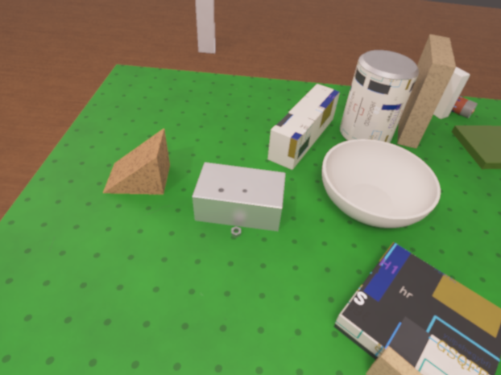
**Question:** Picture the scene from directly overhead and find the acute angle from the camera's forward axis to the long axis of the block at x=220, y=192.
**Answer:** ~85°

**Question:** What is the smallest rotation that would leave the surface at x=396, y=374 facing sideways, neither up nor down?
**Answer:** ~1°

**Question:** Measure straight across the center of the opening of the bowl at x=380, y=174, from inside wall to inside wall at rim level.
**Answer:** ~121 millimeters

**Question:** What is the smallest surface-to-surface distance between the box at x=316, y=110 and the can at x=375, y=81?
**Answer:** ~17 millimeters

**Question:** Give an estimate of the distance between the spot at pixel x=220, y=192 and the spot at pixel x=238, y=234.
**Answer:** ~46 millimeters

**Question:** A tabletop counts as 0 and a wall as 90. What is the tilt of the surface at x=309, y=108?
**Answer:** ~0°

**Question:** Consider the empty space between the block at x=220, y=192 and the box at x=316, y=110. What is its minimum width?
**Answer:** ~49 millimeters

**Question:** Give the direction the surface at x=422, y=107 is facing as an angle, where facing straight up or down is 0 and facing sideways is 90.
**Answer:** ~90°

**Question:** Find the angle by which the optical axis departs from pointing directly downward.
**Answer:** ~45°

